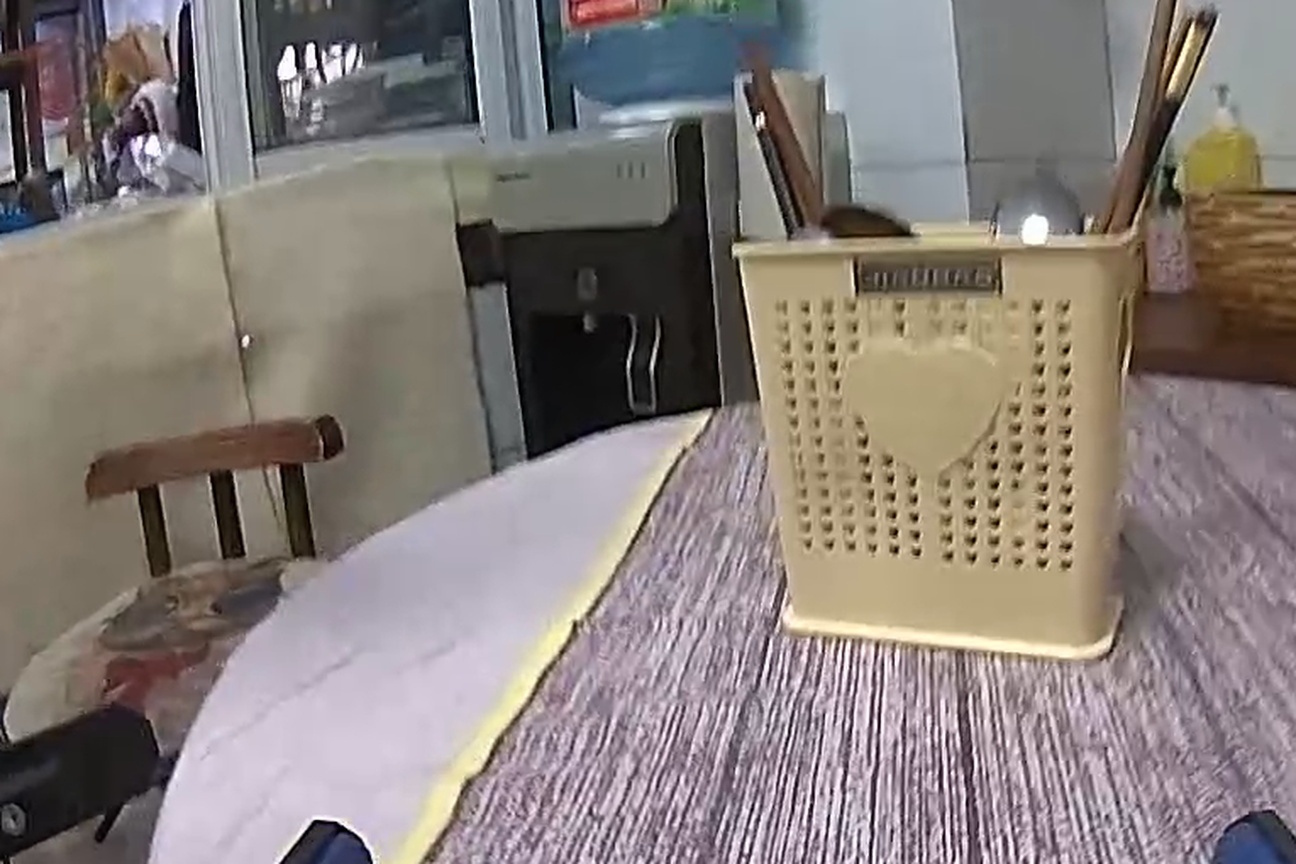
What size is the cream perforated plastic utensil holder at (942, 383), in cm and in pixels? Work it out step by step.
Real size ≈ 13.2 cm
Edge pixels: (765, 438), (1123, 446)
Size in pixels = √((1123 - 765)² + (446 - 438)²) = 358 px
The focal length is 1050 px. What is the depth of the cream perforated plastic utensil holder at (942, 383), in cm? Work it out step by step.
Distance from the camera = focal length · real size / size in pixels = 1050 · 13.2 / 358 = 38.7 cm
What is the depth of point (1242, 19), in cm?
115.5
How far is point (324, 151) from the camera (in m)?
1.062
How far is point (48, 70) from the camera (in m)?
0.880
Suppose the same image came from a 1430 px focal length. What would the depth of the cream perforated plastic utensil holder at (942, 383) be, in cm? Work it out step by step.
Distance from the camera = focal length · real size / size in pixels = 1430 · 13.2 / 358 = 52.7 cm
